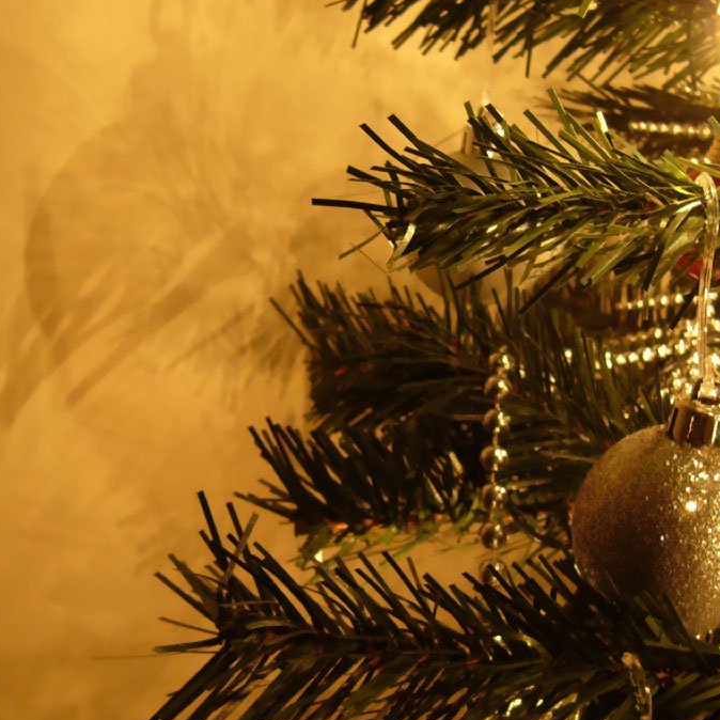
quick q: the ornament hook at pixel 707,284 farther from cam than the spot at 44,368? -> No
Say the depth of the silver beaded garland at pixel 496,460. Report lengths in mm. Just the number. -> 480
What's the range from the camera to the spot at 330,113? Report lengths in mm. Just the number. -> 679
Need the closer of the spot at 573,380 and the spot at 162,381 to the camera. -> spot at 573,380
The silver beaded garland at pixel 496,460 from the spot at 573,380, distance? Report lengths in mm. Just the number. -> 48
